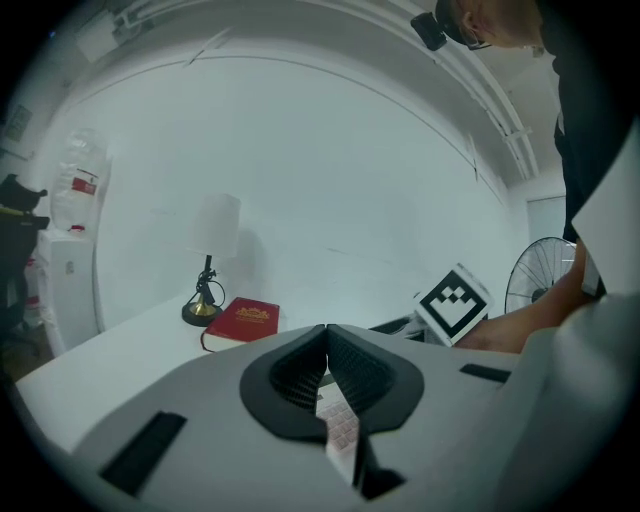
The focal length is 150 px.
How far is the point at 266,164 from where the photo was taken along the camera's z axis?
0.55 m

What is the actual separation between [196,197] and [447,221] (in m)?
1.34

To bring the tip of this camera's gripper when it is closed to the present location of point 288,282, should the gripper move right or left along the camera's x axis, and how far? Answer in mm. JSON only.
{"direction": "left", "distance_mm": 135}

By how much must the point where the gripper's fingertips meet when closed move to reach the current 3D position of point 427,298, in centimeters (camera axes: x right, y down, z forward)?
(10.5, -0.6, 2.8)

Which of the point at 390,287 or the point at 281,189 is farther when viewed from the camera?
the point at 390,287

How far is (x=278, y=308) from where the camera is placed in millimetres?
527

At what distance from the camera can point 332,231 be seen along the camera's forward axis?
0.61 meters

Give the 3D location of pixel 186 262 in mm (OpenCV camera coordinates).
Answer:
(-520, 35, 468)

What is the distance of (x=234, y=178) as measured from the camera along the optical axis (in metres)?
0.52

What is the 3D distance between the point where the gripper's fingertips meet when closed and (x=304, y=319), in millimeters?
522

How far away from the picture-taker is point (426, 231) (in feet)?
2.43

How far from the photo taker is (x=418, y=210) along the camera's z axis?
0.73 meters

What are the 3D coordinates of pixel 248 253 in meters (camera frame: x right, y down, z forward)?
(-0.273, 0.000, 0.534)

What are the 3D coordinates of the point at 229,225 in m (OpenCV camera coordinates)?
(-0.263, -0.081, 0.391)

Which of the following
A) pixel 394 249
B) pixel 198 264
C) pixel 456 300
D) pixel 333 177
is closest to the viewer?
pixel 456 300

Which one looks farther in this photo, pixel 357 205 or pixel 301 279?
pixel 357 205

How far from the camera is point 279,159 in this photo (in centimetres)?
56.0

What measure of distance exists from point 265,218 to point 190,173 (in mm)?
394

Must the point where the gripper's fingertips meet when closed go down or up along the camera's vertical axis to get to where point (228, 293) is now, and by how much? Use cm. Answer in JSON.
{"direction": "down", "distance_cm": 9.9}

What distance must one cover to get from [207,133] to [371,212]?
841mm

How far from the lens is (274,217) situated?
55.8 cm

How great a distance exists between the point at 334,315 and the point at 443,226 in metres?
0.84

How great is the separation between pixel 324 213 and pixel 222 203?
0.38m

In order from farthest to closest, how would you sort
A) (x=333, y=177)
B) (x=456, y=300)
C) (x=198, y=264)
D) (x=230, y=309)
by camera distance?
1. (x=333, y=177)
2. (x=198, y=264)
3. (x=230, y=309)
4. (x=456, y=300)

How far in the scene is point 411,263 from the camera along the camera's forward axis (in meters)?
0.71

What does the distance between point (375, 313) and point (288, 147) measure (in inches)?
33.24

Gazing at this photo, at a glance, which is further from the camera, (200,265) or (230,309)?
(200,265)
